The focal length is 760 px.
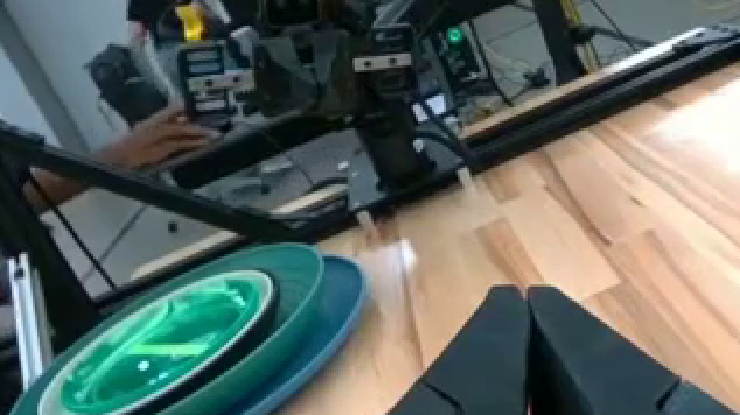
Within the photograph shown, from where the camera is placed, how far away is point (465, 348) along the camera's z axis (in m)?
0.083

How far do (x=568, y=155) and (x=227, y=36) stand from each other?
12.67 inches

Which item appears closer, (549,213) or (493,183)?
(549,213)

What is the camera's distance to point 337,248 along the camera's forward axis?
735mm

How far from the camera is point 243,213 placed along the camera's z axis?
79.2cm

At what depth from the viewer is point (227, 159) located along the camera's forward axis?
117.5cm

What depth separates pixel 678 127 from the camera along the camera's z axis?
64.8 cm

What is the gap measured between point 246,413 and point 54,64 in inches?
201.08

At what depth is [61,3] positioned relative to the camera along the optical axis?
4994mm

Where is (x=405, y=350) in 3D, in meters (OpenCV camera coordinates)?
(0.025, 0.093, 0.498)

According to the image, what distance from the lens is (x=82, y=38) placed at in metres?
5.068

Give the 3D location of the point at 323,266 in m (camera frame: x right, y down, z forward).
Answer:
(-0.033, 0.044, 0.578)

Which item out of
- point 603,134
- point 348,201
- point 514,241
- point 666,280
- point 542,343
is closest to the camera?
point 542,343

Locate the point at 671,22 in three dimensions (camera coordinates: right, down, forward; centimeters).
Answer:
(158.6, -97.6, 378.3)

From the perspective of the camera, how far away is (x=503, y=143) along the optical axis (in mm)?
763

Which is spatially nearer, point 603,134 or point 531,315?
point 531,315

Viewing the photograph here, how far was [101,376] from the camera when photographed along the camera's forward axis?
60.6cm

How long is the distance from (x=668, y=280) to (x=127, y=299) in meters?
0.578

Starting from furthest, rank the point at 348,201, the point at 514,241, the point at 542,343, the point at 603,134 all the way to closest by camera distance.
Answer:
the point at 348,201
the point at 603,134
the point at 514,241
the point at 542,343

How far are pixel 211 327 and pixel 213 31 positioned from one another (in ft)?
0.766

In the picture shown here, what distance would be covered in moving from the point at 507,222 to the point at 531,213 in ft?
0.069

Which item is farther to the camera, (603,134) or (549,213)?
(603,134)

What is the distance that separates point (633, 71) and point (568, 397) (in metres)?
0.767
